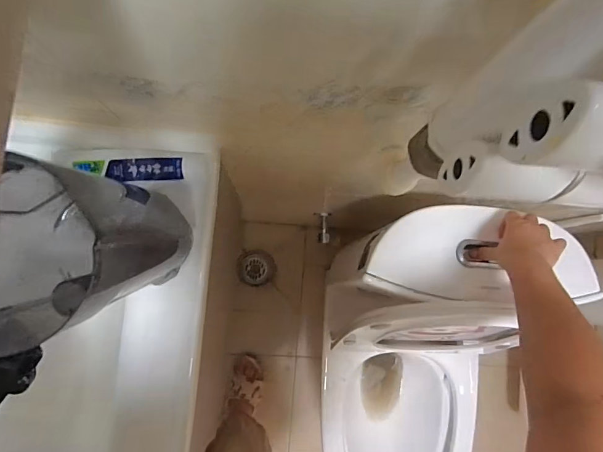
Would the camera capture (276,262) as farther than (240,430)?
Yes

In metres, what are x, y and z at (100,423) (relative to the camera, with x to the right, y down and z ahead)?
(-0.281, 0.279, 0.572)

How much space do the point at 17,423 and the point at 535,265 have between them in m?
0.645

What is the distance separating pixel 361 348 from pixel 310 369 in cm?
45.2

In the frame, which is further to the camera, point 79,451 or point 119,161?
point 79,451

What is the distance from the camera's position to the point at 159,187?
45.9cm

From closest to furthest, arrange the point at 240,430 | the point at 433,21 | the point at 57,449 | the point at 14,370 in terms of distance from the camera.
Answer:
the point at 433,21, the point at 14,370, the point at 57,449, the point at 240,430

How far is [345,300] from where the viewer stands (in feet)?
2.844

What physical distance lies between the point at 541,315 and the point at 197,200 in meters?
0.389

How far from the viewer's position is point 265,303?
1305 mm

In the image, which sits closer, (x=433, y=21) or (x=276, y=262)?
(x=433, y=21)

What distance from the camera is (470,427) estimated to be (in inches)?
36.46

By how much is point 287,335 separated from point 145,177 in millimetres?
939

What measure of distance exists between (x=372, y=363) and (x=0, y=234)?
941 millimetres

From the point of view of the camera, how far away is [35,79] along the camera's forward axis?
412 millimetres

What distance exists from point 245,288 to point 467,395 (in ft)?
2.347

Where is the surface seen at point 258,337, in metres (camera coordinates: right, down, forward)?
(-0.139, 0.364, 1.303)

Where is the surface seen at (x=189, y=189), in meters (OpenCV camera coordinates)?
(-0.131, -0.043, 0.474)

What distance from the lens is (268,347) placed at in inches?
51.39

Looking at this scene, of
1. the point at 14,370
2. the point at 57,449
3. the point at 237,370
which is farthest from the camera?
the point at 237,370

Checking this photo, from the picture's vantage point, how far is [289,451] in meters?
1.250

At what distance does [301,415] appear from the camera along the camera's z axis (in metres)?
1.266

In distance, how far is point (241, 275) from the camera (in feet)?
4.220
